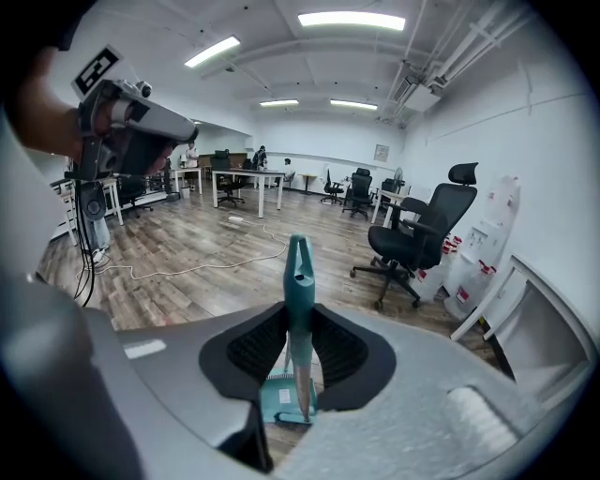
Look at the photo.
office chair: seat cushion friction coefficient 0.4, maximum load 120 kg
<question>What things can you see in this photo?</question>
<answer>There are office chairs, white tables, ceiling lights, a cable on a wooden floor, a teal dustpan, large water bottles and a few people.</answer>
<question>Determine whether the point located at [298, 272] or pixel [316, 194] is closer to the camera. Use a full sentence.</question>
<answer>Between the point located at [298, 272] and pixel [316, 194], the one more in the foreground is the point located at [298, 272].</answer>
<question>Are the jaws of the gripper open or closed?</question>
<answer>Closed around an object.</answer>
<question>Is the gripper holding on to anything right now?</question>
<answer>Yes, it is gripping a teal handle between its black fingers.</answer>
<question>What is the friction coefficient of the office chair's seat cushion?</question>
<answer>The seat cushion's friction coefficient is 0.4.</answer>
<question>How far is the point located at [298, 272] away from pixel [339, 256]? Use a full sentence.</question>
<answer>The point located at [298, 272] and pixel [339, 256] sit about 153 centimetres from each other.</answer>
